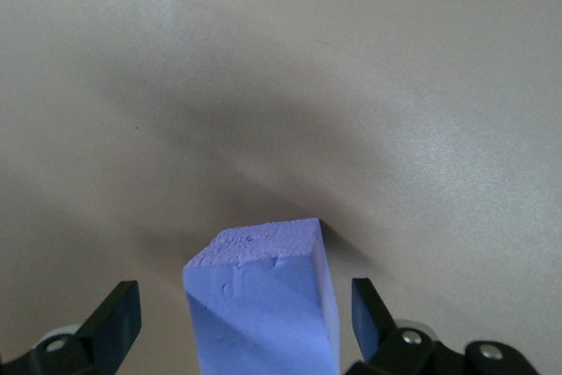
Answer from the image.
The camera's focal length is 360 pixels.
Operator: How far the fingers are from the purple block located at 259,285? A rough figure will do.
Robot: Roughly 2 cm
